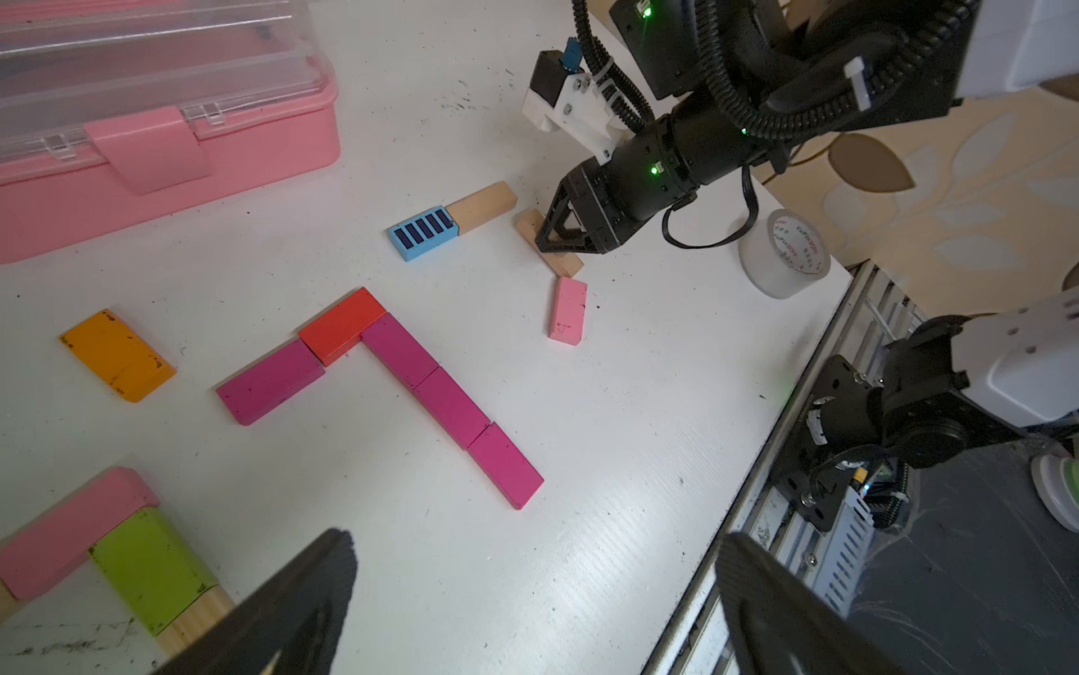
The real width of the magenta block at (290, 369) is roughly 0.032 metres.
The actual distance between the wood block at (114, 352) and the orange block at (331, 336) is close to 0.126 metres.
The orange block at (331, 336) measures 0.033 metres across.
The real-world length of the lime green block at (152, 566) comes to approximately 0.059 metres.
